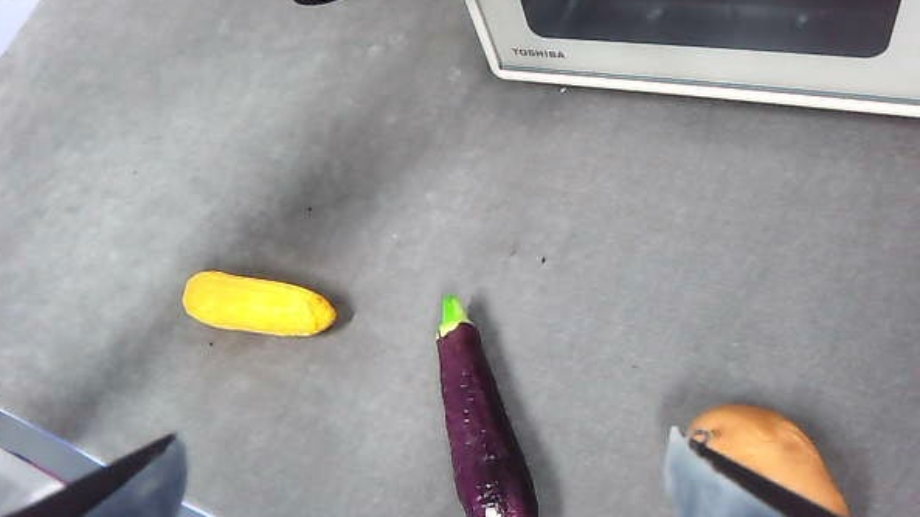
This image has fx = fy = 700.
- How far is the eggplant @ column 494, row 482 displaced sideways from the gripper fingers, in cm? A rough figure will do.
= 3 to the right
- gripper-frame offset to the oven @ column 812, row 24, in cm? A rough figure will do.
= 22 to the right, then 8 up, then 32 forward
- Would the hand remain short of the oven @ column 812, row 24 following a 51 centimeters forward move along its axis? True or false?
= false
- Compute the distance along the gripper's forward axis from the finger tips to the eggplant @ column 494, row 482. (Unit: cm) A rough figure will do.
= 23
